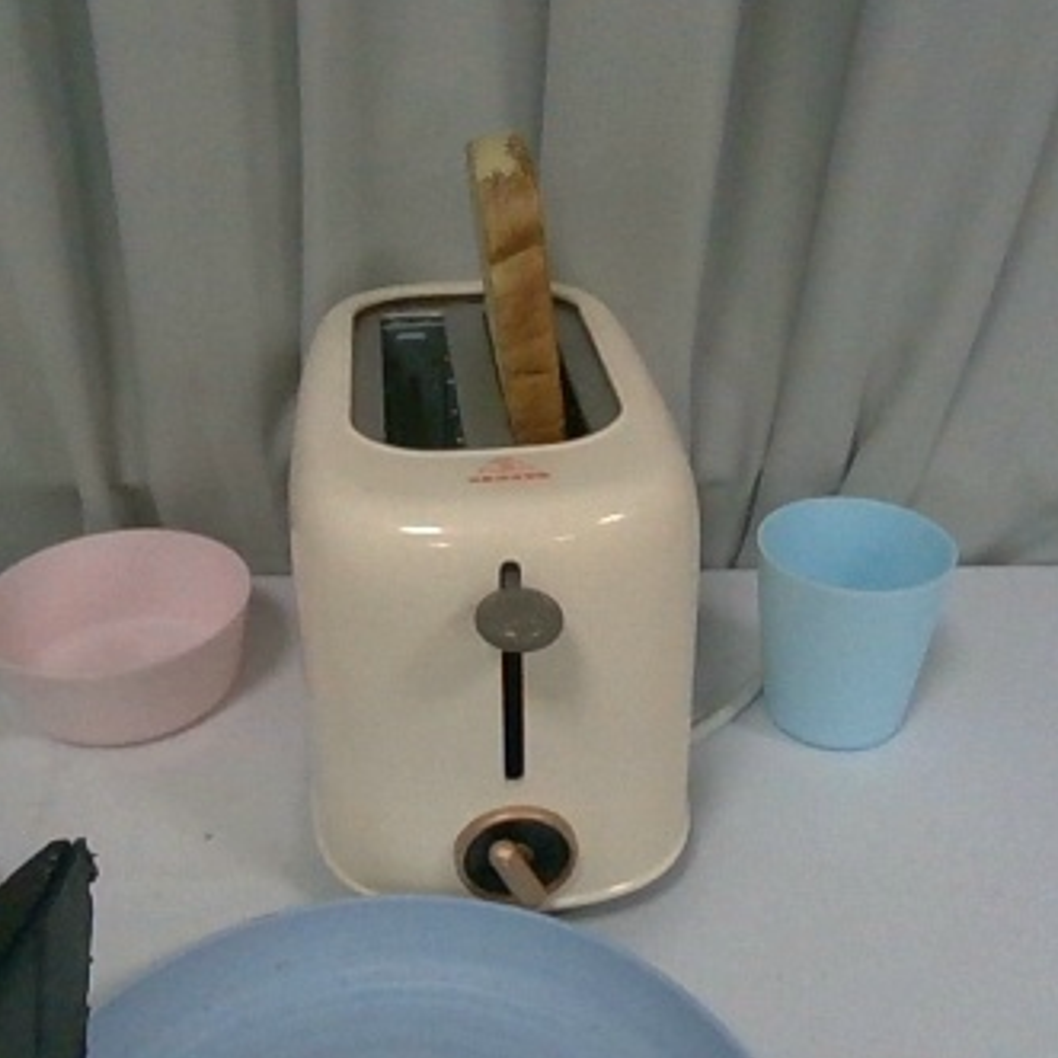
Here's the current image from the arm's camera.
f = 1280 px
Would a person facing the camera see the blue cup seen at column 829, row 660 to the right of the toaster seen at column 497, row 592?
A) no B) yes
A
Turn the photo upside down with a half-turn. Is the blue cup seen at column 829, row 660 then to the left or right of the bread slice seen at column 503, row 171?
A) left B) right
A
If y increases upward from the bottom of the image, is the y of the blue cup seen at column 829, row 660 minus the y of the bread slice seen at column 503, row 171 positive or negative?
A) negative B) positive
A
